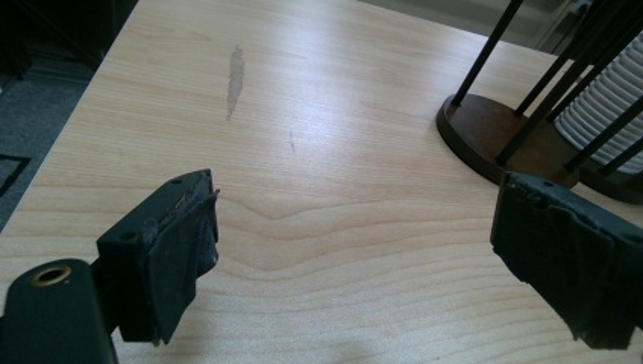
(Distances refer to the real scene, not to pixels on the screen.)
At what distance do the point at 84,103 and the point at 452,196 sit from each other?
0.202 m

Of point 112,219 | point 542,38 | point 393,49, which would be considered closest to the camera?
point 112,219

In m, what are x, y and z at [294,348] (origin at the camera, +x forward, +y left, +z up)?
(0.110, 0.009, -0.056)

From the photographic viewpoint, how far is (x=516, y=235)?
0.088 meters

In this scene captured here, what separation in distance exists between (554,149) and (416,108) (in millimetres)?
109

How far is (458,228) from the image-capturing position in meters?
0.175

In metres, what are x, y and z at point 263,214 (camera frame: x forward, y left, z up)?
(0.145, 0.026, -0.014)

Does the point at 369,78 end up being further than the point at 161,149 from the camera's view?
Yes

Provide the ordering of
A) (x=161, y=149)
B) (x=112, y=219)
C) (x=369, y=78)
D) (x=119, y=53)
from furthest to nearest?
(x=369, y=78) > (x=119, y=53) > (x=161, y=149) > (x=112, y=219)

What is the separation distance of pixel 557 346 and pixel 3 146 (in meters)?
1.193

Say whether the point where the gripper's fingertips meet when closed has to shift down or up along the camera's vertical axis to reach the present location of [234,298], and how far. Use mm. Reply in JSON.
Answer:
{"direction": "down", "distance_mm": 33}

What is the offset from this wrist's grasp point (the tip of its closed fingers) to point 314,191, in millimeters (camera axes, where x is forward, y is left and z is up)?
(50, 13, 3)

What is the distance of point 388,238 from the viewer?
0.512 ft

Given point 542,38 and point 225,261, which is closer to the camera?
point 225,261

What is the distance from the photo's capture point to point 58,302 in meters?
0.050

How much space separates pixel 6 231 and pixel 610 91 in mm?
358

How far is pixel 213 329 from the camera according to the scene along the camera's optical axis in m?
0.107

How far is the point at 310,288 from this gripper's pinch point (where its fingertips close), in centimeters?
3.9

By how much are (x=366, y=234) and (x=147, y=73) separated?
15.5 cm

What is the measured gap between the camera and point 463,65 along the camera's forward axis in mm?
363

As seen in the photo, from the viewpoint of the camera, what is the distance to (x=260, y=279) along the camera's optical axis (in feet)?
0.405

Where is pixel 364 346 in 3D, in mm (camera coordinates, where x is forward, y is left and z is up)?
(117, -15, -59)

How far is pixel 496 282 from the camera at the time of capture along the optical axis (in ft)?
0.511

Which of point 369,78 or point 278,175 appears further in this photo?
point 369,78

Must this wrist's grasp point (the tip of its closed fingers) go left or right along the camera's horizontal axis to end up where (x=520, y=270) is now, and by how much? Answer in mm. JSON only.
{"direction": "right", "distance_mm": 44}

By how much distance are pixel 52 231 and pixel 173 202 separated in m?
0.076

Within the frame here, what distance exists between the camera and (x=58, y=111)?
0.991 meters
